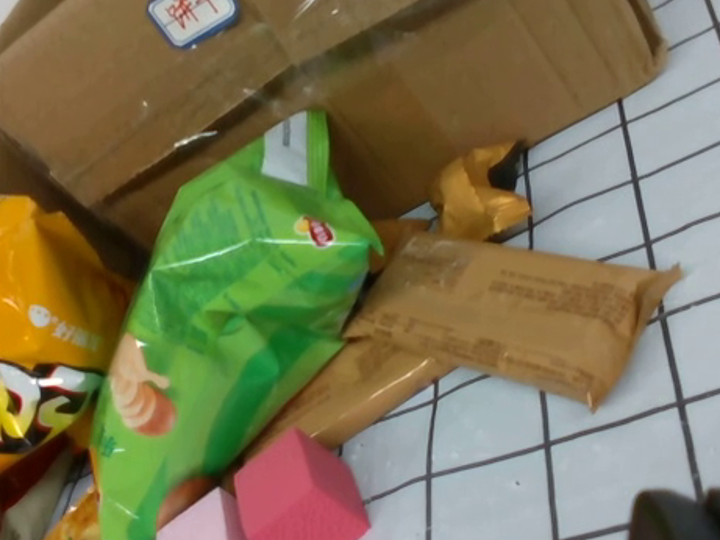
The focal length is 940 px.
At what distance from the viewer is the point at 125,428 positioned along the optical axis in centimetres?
34.7

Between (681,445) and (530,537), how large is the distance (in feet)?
0.18

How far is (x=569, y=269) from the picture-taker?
1.122 feet

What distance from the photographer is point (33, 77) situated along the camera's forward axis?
40.6cm

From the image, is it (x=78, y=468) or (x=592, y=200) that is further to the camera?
(x=78, y=468)

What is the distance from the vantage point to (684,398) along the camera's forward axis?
0.30m

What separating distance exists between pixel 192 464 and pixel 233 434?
0.78 inches

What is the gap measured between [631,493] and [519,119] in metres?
0.19

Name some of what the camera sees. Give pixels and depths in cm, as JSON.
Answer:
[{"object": "pink cubes", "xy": [260, 528], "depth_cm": 32.6}]

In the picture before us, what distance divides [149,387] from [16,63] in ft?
0.52

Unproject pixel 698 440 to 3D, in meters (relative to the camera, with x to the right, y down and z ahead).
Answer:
(0.102, 0.052, 0.289)

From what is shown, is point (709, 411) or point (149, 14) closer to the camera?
point (709, 411)

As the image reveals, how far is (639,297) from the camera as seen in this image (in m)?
0.32

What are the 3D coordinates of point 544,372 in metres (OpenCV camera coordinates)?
(0.062, 0.034, 0.320)

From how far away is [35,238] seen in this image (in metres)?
0.33

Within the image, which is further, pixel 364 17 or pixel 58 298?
pixel 364 17

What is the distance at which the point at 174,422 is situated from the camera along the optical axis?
34.7cm

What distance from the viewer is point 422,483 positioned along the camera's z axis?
340mm
